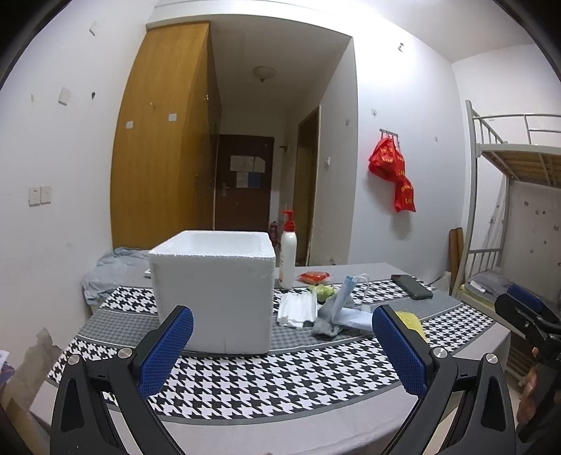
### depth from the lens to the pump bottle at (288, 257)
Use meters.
About 0.530m

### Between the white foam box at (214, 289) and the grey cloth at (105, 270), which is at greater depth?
The grey cloth

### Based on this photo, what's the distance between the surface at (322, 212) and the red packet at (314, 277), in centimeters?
About 160.6cm

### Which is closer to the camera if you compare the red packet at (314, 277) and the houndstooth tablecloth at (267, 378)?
The houndstooth tablecloth

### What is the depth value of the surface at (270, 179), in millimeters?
About 3924mm

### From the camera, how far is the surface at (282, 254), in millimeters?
About 536mm

